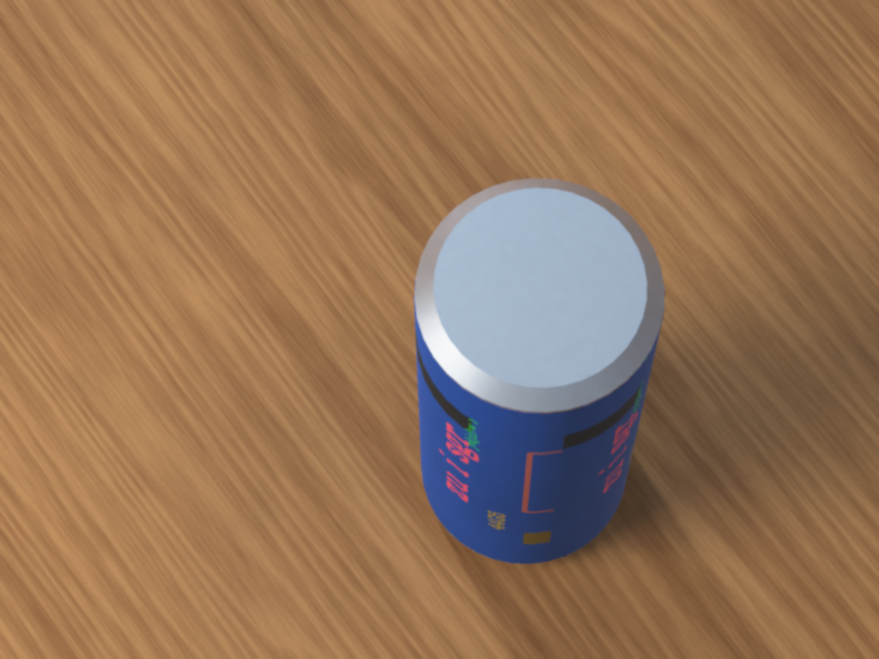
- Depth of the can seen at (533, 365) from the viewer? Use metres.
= 0.526
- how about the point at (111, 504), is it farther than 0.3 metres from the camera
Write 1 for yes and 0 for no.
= 1
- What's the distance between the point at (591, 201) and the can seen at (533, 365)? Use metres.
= 0.039
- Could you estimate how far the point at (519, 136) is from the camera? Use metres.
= 0.690
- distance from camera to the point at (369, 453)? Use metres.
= 0.660
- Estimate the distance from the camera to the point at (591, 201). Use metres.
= 0.538
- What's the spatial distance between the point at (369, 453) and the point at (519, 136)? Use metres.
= 0.099
